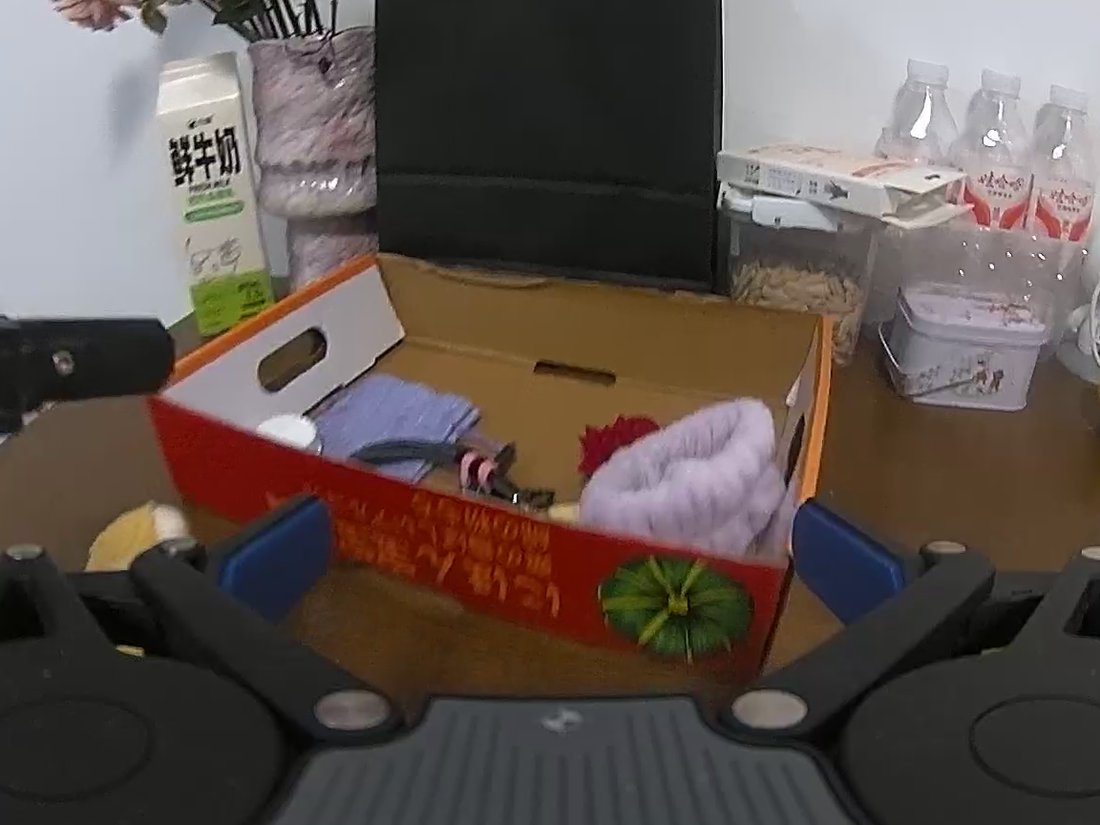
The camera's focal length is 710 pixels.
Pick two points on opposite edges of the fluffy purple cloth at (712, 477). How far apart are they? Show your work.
Physical span ≈ 8.2 cm
Edges: (592, 477), (783, 477)
Apparent span = 783 - 592 = 191 px
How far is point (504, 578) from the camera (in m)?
0.27
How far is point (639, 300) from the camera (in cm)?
45.0
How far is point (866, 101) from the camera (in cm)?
50.4
